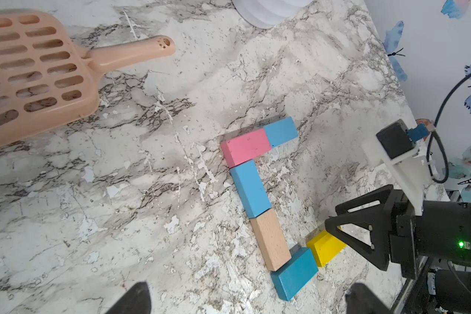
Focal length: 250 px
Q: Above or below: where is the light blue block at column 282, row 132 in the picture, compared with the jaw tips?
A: The light blue block at column 282, row 132 appears above the jaw tips in the picture.
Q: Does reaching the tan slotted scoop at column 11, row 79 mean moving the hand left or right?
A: Pretty sure it's left.
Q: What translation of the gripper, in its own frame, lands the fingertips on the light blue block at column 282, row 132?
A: Go 4.8 cm to the right, 4.5 cm down and 24.9 cm forward.
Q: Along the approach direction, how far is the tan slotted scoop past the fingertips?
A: About 12.8 cm, forward only.
